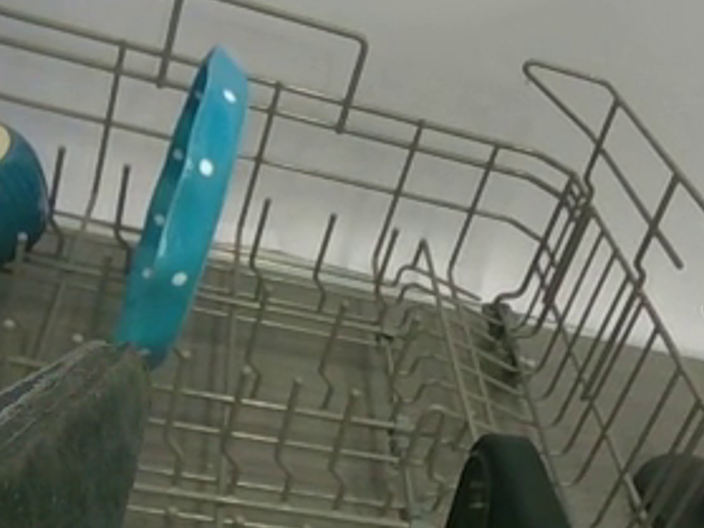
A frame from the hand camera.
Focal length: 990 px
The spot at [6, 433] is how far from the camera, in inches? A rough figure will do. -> About 4 inches.
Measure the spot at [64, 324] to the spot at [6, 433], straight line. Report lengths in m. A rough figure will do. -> roughly 0.56 meters
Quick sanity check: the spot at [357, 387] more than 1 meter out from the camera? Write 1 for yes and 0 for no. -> 0
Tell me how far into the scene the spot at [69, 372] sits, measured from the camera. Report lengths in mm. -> The depth is 133 millimeters.
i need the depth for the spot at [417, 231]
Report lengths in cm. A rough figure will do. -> I'd say 82 centimeters.
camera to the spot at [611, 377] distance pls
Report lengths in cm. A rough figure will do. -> Around 80 centimeters.
